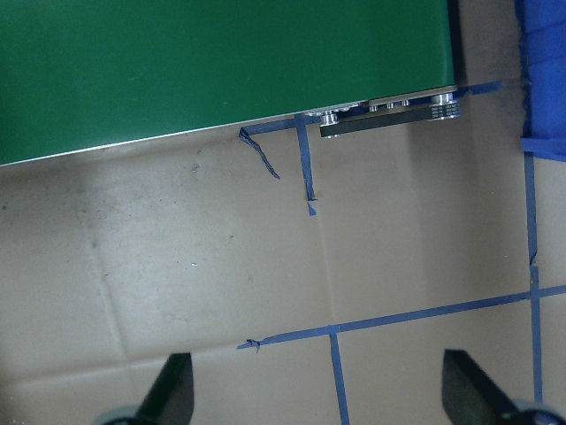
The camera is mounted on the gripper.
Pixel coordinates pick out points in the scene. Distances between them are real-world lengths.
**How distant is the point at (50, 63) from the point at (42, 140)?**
about 6.6 centimetres

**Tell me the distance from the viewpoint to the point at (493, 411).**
about 11.0 centimetres

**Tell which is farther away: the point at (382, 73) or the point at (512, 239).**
the point at (512, 239)

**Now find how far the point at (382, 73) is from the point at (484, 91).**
about 14.4 centimetres

